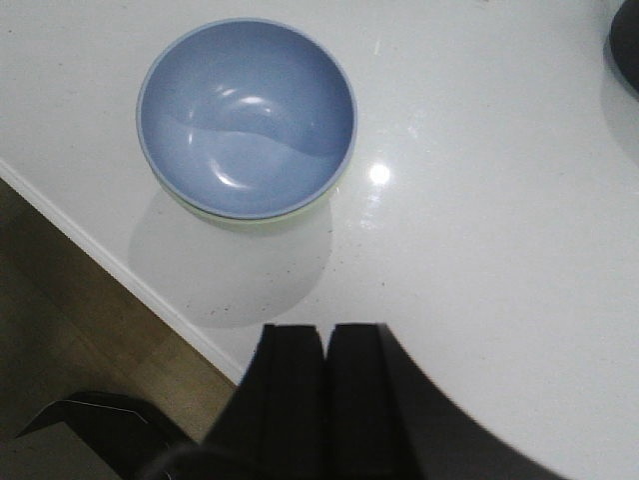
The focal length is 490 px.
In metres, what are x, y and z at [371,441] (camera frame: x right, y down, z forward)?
(0.009, 0.034, 0.080)

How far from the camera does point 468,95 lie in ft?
1.36

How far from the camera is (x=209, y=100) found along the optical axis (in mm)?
350

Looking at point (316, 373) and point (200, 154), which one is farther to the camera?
point (200, 154)

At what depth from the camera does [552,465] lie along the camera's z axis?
0.30 m

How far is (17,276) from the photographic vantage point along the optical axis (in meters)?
1.12

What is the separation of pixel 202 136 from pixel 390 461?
30.9 centimetres

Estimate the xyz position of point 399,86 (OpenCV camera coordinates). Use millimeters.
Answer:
(71, -120, 417)

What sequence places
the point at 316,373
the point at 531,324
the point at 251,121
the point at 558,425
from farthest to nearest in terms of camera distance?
the point at 251,121 → the point at 531,324 → the point at 558,425 → the point at 316,373

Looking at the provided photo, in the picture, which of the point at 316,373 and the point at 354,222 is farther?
the point at 354,222

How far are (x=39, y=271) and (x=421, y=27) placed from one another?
1.03 metres

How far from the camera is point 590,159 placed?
391mm

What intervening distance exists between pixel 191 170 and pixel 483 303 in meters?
0.22

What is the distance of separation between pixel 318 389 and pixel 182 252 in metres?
0.27

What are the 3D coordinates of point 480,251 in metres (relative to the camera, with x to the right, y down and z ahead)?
(0.118, 0.016, 0.354)

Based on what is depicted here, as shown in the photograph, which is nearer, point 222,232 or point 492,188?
point 222,232

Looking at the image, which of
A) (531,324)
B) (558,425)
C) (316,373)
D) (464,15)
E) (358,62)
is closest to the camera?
(316,373)

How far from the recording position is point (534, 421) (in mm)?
306

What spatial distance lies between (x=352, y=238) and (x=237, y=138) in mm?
112

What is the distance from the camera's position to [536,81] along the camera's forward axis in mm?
425

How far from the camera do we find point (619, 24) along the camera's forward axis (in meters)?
0.43

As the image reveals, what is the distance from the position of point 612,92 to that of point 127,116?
1.325 ft

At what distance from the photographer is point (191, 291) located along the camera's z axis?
1.093 feet
